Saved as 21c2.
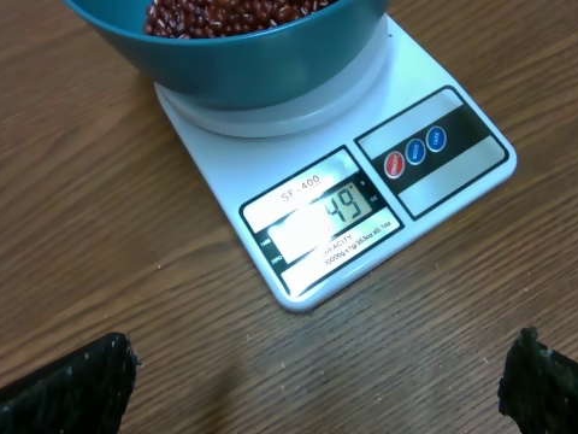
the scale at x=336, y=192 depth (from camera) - 20.5 cm.
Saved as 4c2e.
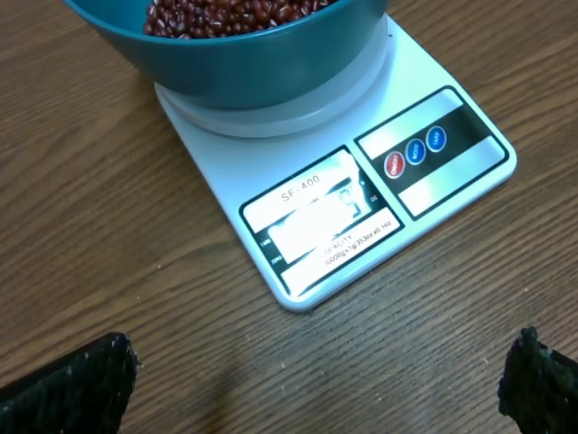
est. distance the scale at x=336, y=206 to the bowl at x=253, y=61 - 8.3 cm.
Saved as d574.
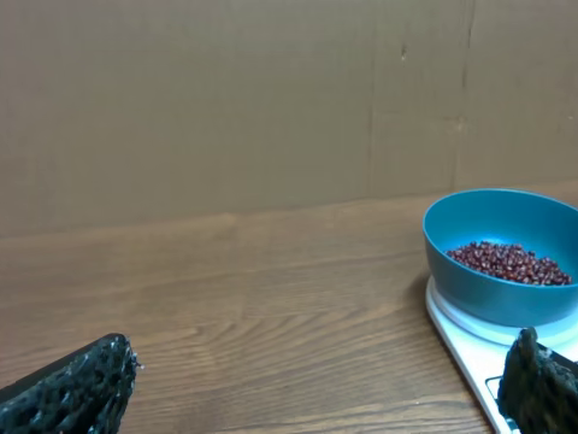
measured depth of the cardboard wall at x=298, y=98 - 56.8 cm.
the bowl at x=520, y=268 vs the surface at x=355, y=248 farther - The surface at x=355, y=248.
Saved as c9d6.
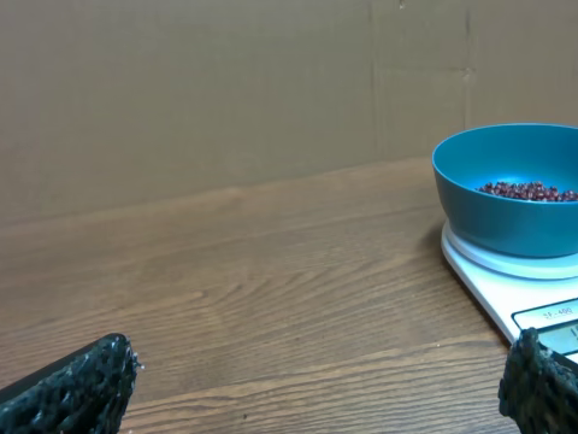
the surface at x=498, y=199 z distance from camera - 27.2 cm.
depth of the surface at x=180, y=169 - 60.9 cm.
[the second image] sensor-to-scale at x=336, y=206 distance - 20.3 cm.
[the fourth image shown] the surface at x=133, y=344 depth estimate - 35.7 cm.
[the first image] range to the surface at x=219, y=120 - 21.5 cm.
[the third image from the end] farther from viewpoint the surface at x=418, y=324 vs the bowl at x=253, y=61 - The surface at x=418, y=324.
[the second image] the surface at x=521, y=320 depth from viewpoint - 18.4 cm.
